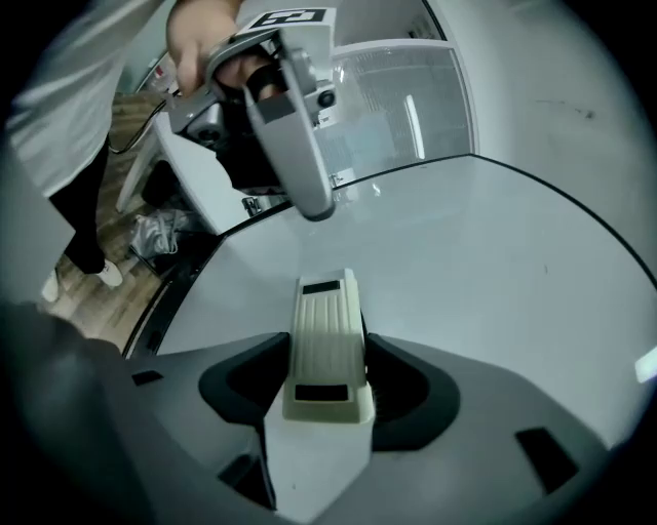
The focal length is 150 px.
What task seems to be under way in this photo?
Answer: Gripping and moving a small object
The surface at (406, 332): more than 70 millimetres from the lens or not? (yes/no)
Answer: yes
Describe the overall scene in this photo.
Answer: A wide-angle view looks over a white table with a dark edge, where a gripper holds a pale, ridged object with dark rectangular patches. Across the table, a person in a light top and dark trousers holds another grey handheld device with a black-and-white marker on it. A wood-look floor and a pale wall can be seen around the table.
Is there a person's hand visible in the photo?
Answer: Yes, a hand is visible near the top of the photo.
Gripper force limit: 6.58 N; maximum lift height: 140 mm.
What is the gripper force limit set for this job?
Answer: 6.58 N
